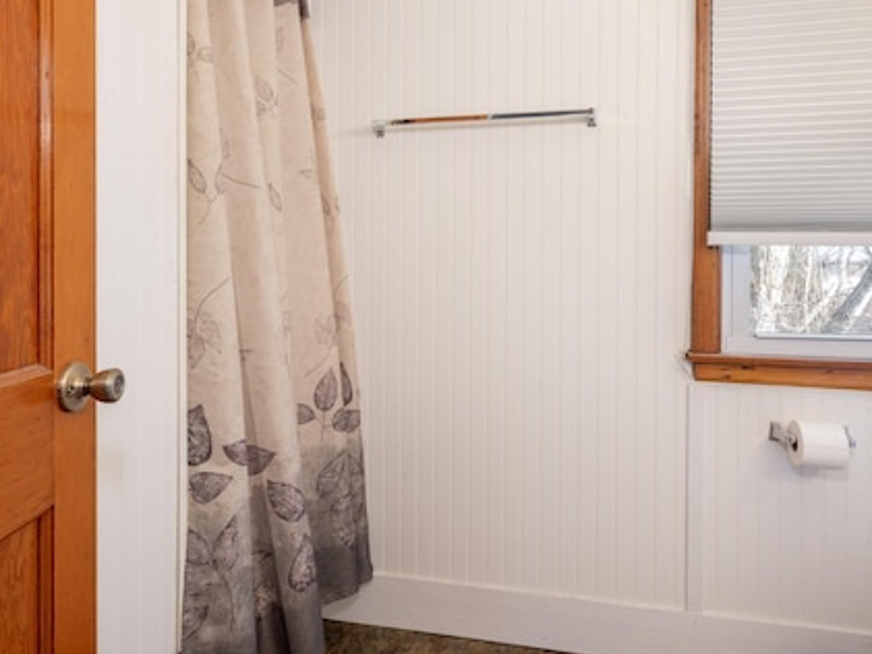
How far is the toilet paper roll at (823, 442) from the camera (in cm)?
146.5
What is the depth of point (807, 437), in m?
1.558
